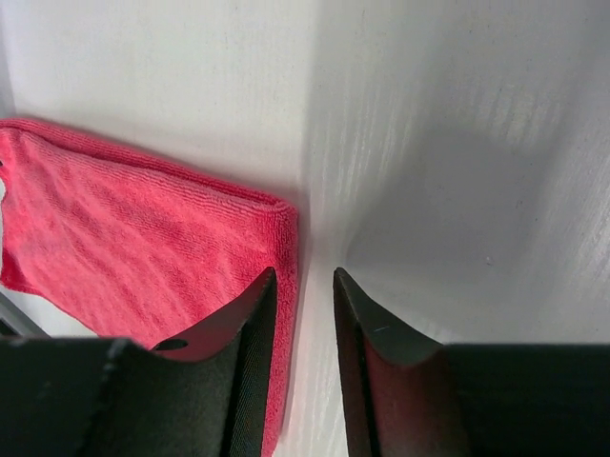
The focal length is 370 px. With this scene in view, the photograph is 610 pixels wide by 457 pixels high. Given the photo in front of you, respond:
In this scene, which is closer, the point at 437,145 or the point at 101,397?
the point at 101,397

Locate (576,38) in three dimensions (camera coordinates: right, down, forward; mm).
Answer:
(70, -49, 96)

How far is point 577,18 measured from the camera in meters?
0.095

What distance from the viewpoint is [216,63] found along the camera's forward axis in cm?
16.5

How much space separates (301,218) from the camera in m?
0.162

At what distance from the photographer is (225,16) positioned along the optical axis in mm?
156

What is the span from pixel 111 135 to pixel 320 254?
6.10 inches

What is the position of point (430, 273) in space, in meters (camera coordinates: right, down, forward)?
(0.045, 0.017, 0.136)

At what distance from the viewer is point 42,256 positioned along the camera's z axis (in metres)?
0.286

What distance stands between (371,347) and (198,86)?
0.150m

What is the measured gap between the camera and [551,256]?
11.3 cm

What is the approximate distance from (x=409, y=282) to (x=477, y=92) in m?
0.069

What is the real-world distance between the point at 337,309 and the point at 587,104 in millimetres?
94

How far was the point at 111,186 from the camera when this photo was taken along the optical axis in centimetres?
21.6

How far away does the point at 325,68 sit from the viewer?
0.137 m

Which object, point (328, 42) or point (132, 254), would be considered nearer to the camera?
point (328, 42)
